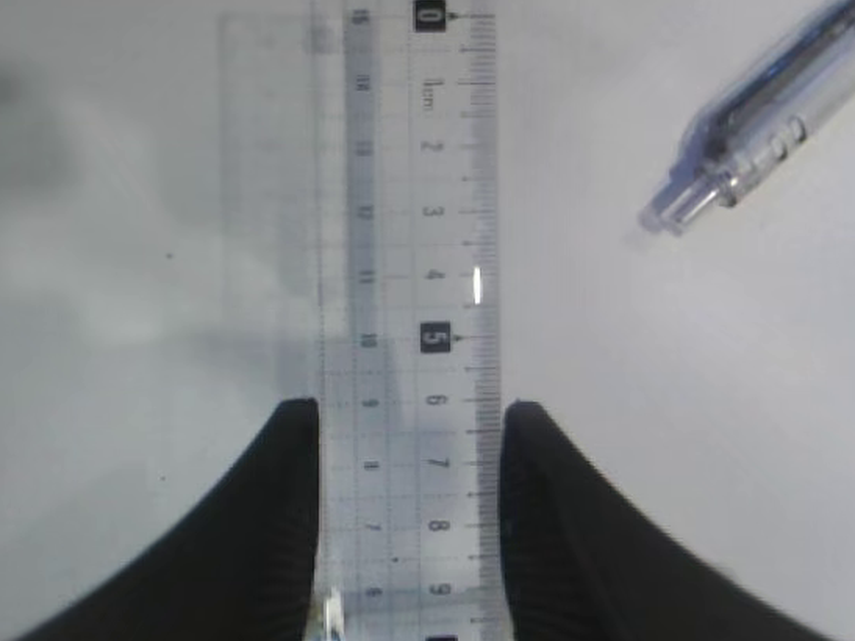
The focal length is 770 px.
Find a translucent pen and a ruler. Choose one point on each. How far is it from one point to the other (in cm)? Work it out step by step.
Translucent pen: at (779, 100), depth ~ 15.3 cm
Ruler: at (419, 299), depth ~ 15.6 cm
Difference across the image ~ 8.1 cm
Depth difference = 15.6 - 15.3 = 0.3 cm
Straight-line distance = sqrt(difference across the image**2 + depth difference**2) = sqrt(8.1**2 + 0.3**2) = 8.1 cm
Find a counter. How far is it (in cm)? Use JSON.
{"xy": [85, 299], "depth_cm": 15.5}
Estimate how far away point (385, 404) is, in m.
0.156
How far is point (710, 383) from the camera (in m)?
0.163
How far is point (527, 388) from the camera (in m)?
0.161
